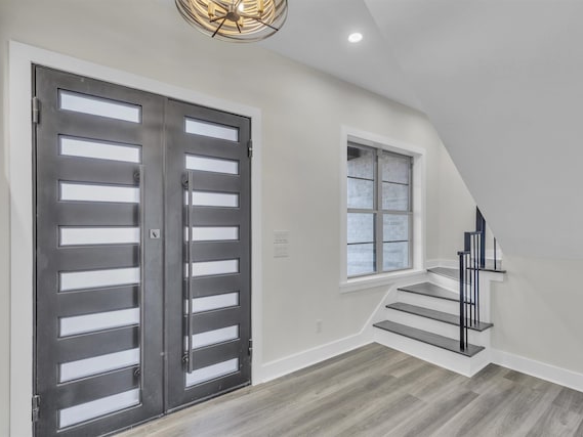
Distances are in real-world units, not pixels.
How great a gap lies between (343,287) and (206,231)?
160cm

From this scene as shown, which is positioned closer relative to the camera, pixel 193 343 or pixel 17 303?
pixel 17 303

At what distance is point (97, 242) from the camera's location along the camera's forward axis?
195 centimetres

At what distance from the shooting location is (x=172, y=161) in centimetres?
221

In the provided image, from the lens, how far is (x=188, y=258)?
2252 millimetres

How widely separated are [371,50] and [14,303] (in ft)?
10.1

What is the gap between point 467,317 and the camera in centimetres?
314

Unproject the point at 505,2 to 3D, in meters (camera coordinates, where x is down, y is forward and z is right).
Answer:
(-1.02, 1.52, 1.01)

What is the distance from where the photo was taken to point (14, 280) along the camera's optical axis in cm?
170

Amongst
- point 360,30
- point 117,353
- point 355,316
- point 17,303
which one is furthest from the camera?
point 355,316

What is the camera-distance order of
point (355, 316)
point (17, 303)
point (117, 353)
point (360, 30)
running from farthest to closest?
point (355, 316) → point (360, 30) → point (117, 353) → point (17, 303)

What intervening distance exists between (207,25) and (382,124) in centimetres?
270

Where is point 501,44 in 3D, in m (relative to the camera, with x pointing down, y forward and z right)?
(-0.90, 1.67, 1.09)

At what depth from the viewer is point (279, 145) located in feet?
9.20

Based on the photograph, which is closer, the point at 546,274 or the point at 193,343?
the point at 193,343

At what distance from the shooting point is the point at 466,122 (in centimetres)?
213

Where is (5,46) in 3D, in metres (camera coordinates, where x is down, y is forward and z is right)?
(-0.91, 1.70, -1.52)

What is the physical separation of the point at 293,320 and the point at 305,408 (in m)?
0.75

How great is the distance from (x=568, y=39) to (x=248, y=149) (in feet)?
6.50

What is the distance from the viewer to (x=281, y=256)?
9.21ft

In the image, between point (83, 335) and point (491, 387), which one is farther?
point (491, 387)

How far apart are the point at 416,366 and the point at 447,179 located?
2.69 m

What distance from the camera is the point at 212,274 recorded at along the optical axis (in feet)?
7.90
